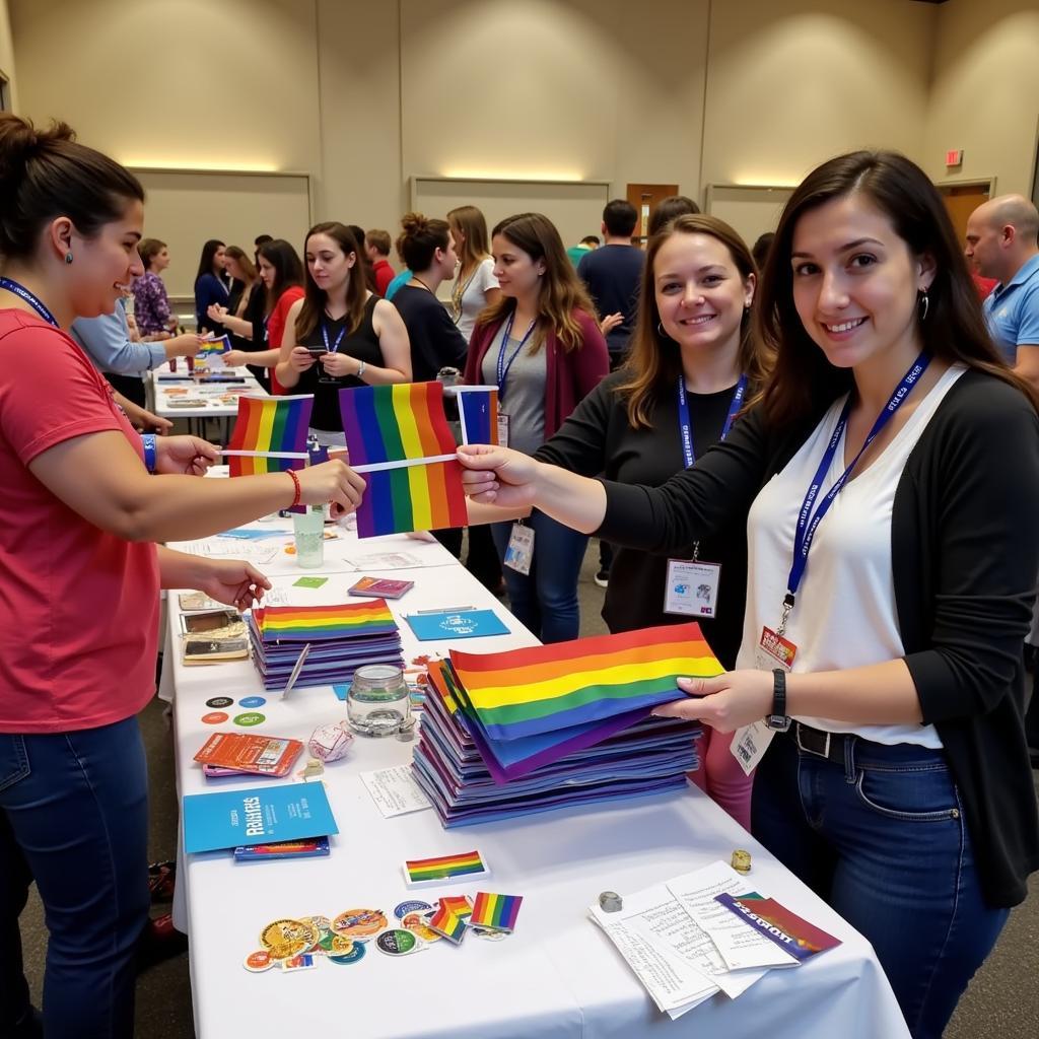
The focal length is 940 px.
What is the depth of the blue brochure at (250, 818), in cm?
128.7
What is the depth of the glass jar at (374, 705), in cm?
156.9
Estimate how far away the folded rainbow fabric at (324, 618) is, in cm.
178.6
